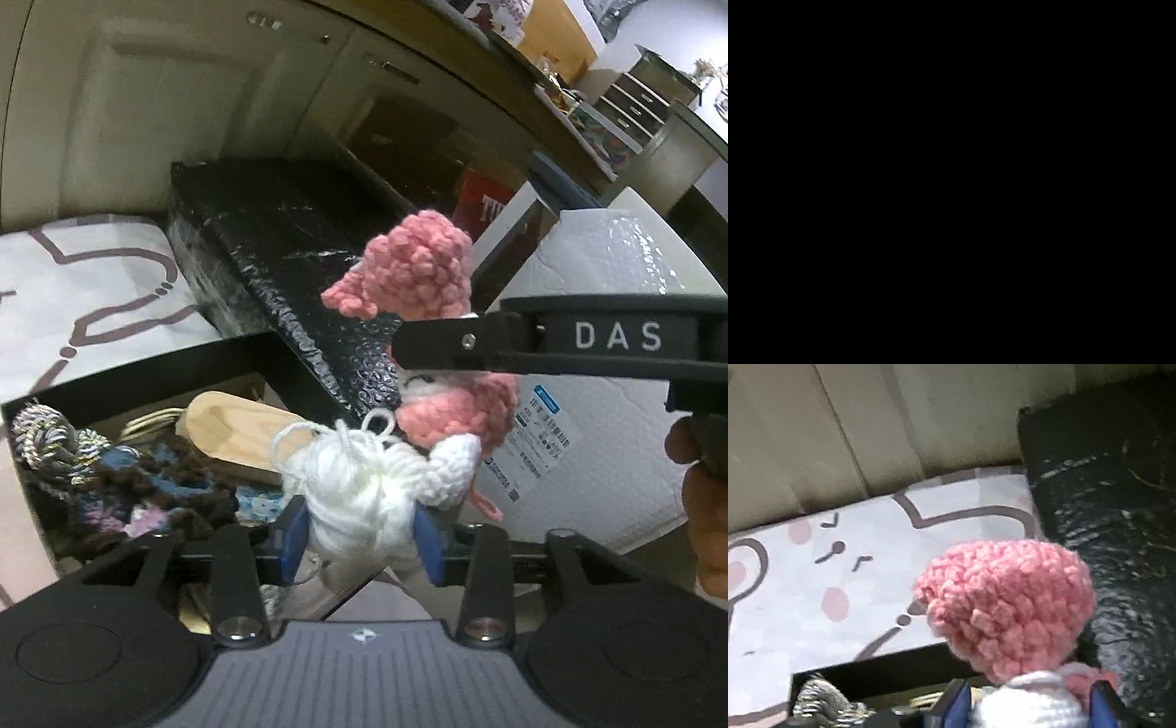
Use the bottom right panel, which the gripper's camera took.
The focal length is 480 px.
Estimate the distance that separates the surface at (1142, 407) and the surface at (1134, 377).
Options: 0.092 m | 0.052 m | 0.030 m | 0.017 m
0.052 m
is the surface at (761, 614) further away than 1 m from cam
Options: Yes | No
No
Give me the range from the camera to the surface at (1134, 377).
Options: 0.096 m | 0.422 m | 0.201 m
0.422 m
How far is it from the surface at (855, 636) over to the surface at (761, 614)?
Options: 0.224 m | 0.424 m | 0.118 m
0.118 m
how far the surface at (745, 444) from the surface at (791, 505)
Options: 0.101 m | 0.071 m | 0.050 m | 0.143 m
0.101 m
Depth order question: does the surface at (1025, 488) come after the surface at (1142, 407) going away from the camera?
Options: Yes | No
Yes
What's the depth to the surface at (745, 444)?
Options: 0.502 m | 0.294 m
0.502 m
